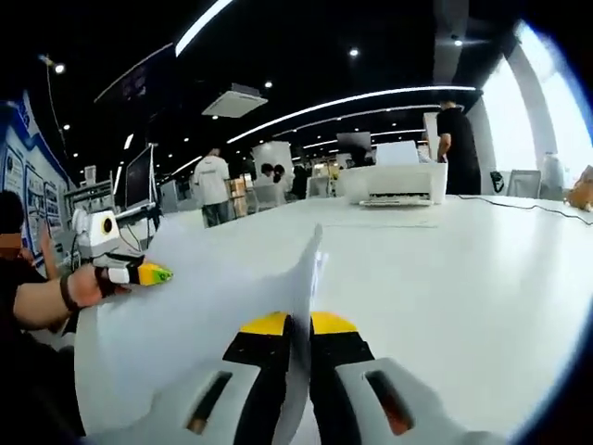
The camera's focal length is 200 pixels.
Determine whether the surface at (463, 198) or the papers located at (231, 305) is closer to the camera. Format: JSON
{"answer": "papers located at (231, 305)"}

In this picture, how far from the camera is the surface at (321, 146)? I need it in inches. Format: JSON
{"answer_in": 213.8}

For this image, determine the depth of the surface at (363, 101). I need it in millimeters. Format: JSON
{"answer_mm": 4014}

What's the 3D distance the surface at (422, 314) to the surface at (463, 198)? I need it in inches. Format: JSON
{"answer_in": 31.1}

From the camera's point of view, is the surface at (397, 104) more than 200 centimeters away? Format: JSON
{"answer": true}

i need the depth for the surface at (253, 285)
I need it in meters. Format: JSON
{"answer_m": 0.233}

